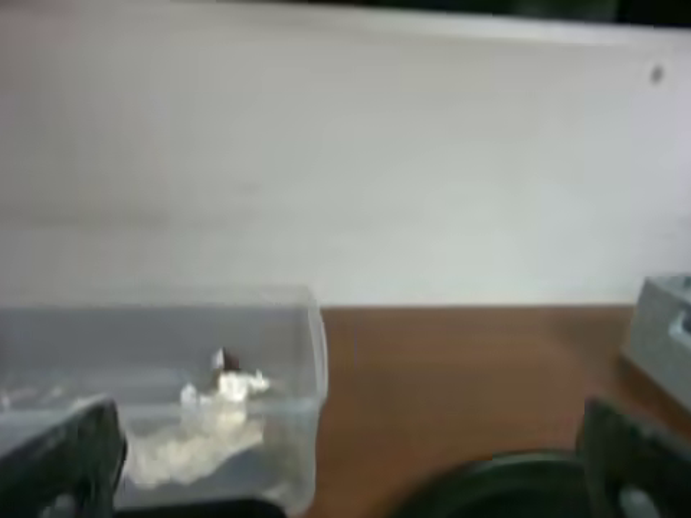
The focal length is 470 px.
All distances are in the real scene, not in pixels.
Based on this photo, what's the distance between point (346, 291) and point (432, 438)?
~277 mm
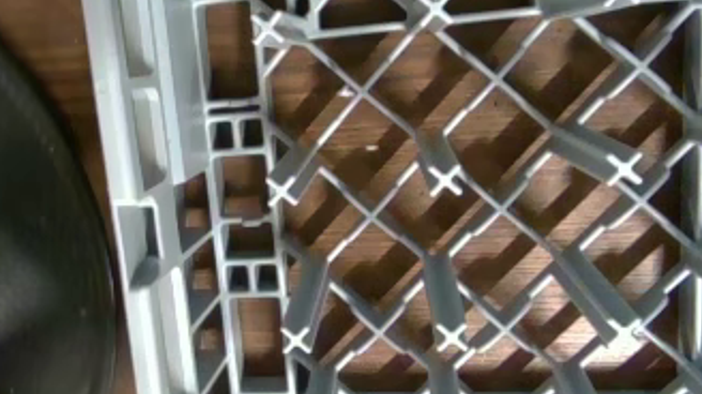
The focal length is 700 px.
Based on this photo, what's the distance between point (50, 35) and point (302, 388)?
~213 mm
